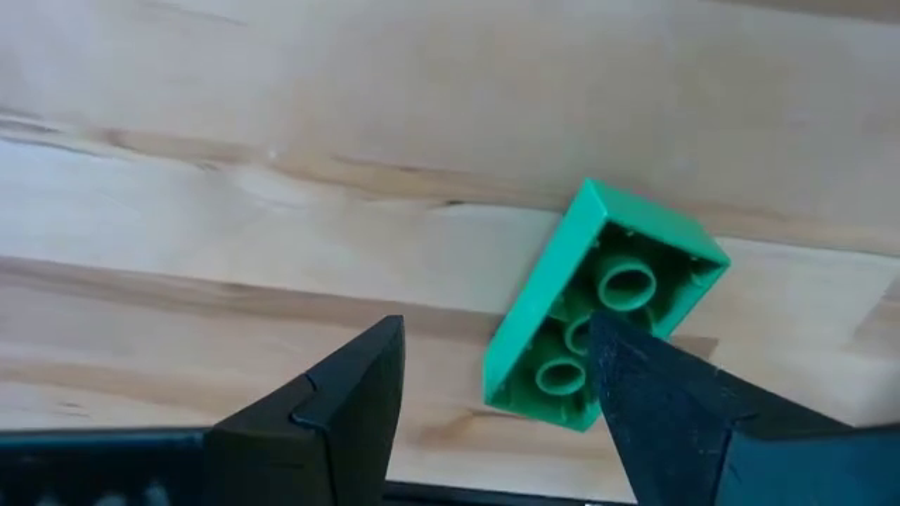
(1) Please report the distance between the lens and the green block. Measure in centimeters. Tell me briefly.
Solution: Estimated at 10.5 centimeters.
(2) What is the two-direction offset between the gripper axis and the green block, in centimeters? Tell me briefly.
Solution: Move the gripper 3.0 centimeters right and 1.7 centimeters up.
